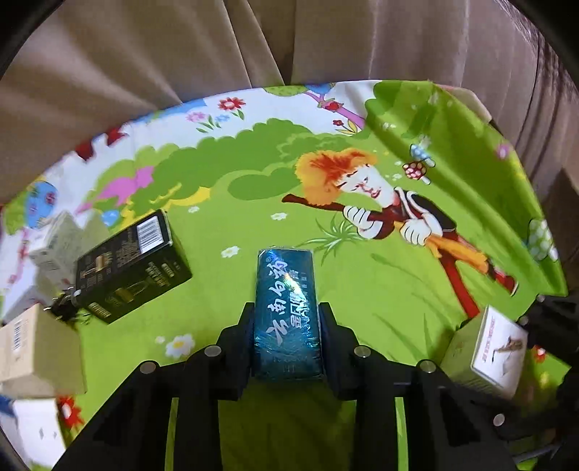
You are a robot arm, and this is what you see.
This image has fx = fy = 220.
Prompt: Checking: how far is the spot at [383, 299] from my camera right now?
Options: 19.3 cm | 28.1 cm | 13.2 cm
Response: 13.2 cm

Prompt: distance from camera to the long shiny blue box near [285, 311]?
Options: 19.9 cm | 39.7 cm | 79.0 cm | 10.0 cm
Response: 10.0 cm

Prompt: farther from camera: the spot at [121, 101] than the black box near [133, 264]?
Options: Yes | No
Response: Yes

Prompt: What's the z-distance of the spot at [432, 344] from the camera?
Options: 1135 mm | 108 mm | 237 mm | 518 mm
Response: 108 mm

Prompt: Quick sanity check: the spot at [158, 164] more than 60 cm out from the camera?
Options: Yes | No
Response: No

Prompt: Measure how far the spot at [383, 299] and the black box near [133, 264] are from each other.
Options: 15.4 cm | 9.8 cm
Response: 15.4 cm

